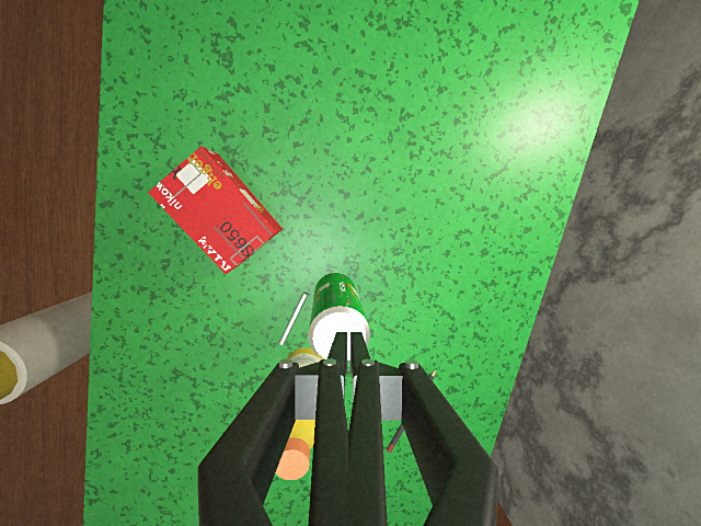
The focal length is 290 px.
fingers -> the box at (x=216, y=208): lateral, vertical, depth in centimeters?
Left 14 cm, up 9 cm and forward 16 cm.
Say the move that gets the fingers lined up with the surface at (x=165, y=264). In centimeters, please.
Left 22 cm and up 3 cm.
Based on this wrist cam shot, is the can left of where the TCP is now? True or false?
True.
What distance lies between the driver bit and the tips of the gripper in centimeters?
24 cm.
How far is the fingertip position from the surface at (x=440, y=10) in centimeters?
38 cm.
